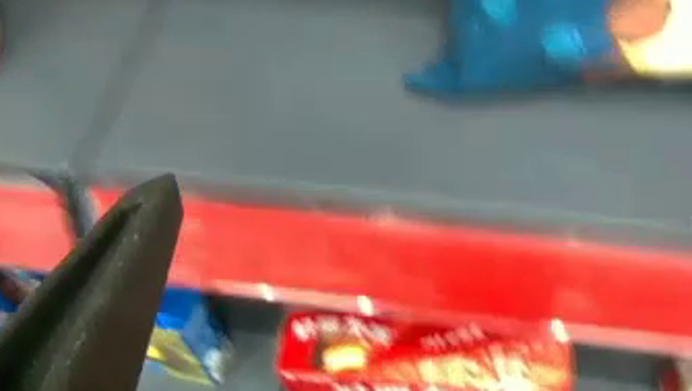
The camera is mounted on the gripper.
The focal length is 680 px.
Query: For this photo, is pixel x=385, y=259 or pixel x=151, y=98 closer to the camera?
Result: pixel x=385, y=259
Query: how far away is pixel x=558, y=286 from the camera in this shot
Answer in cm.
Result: 25.8
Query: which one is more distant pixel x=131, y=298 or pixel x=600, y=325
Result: pixel x=600, y=325
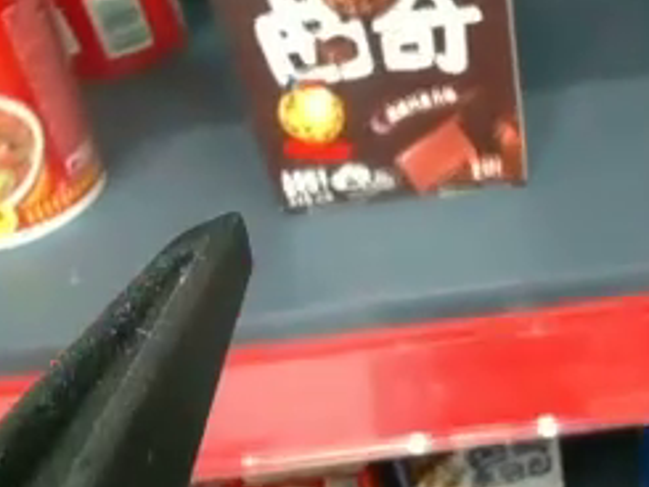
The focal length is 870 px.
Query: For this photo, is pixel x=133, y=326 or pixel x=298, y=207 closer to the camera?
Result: pixel x=133, y=326
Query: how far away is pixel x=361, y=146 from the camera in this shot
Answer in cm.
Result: 30.4
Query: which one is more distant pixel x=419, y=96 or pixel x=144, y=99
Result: pixel x=144, y=99
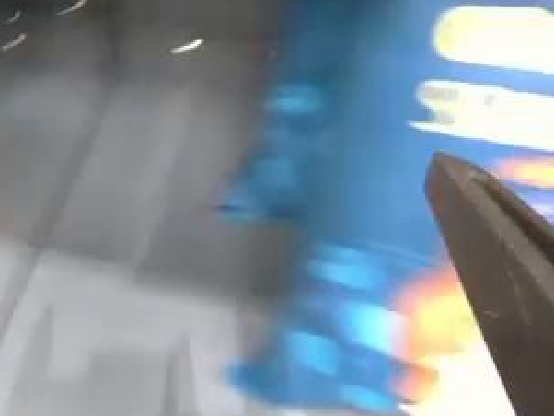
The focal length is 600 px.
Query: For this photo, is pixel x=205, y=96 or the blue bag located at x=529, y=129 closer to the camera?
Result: blue bag located at x=529, y=129
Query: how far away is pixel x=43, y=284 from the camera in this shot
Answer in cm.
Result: 35.6
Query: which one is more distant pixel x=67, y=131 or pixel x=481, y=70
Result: pixel x=67, y=131
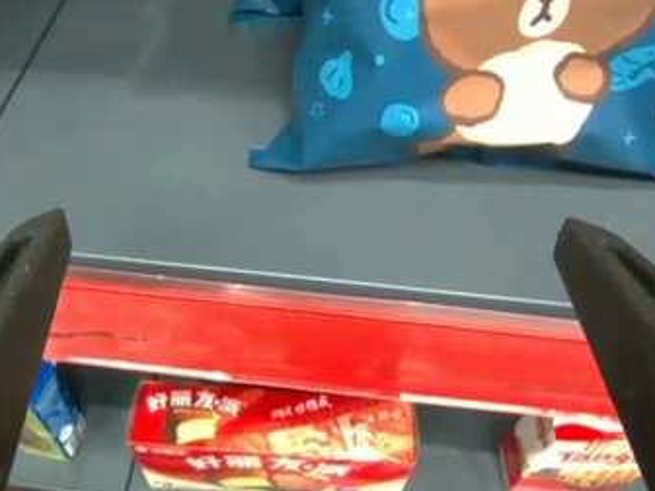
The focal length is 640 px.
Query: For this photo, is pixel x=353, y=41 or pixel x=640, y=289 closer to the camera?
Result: pixel x=640, y=289
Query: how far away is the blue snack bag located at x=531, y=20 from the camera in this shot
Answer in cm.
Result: 23.0
